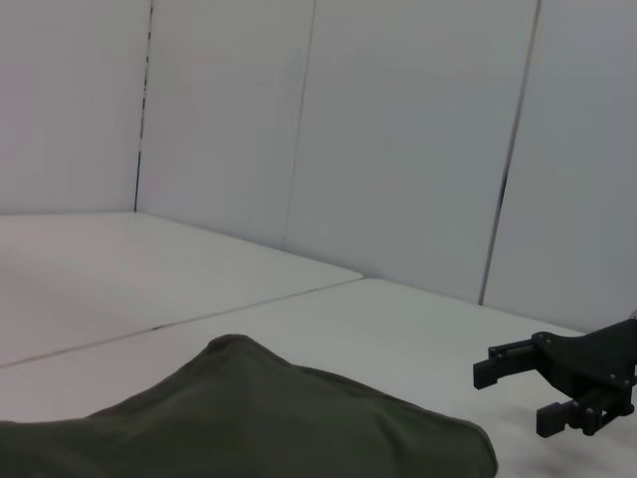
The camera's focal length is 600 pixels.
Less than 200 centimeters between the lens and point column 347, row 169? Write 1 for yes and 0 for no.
1
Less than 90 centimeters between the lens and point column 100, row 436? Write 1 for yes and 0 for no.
1
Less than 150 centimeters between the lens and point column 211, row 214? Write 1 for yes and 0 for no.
1
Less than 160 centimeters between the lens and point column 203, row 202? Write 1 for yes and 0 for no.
1
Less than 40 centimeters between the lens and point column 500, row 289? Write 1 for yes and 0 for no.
0
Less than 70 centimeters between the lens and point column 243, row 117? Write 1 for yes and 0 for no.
0
